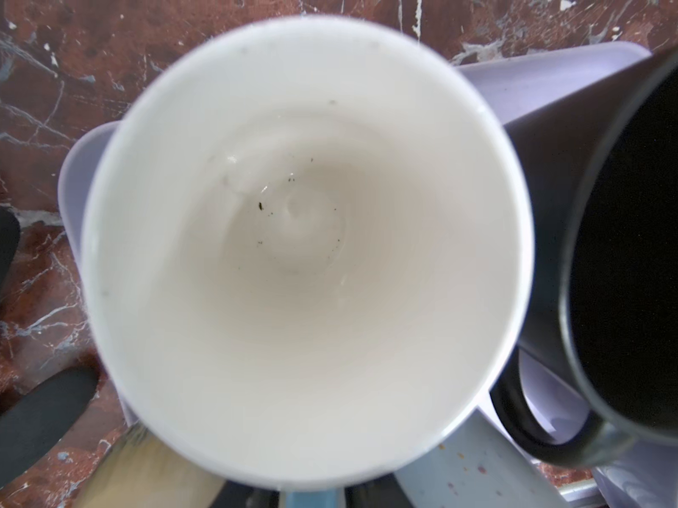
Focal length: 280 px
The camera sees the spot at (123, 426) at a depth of sixteen centimetres.
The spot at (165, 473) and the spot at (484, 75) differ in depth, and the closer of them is the spot at (165, 473).
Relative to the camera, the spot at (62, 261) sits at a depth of fourteen centimetres.
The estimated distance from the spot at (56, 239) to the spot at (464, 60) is twenty-three centimetres.
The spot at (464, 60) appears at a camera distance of sixteen centimetres.
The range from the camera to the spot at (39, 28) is twelve centimetres.
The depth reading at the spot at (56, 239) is fourteen centimetres.
